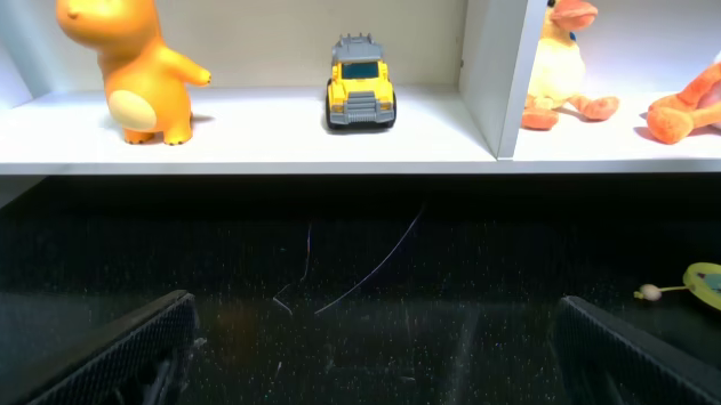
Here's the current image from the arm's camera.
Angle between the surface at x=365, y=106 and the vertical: 7 degrees
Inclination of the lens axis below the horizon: 35 degrees
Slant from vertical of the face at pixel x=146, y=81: 24 degrees
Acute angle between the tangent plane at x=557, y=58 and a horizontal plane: 57 degrees
